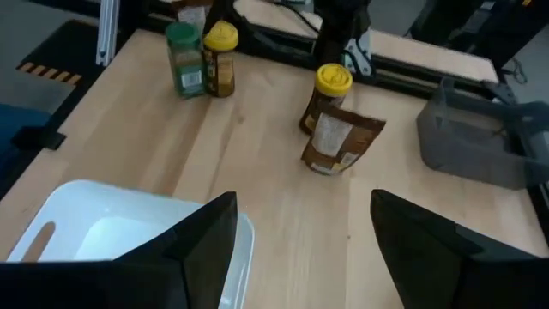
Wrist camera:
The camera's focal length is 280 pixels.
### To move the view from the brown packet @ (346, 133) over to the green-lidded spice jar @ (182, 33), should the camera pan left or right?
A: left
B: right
A

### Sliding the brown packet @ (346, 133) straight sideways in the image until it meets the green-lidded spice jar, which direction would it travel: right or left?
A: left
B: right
A

